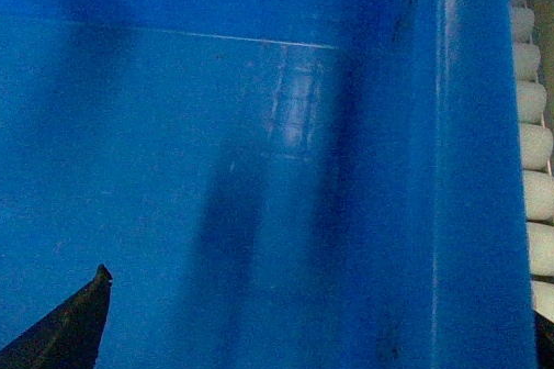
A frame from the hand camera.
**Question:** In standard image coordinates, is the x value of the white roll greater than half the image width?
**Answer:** yes

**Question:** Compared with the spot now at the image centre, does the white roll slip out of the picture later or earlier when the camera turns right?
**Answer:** later

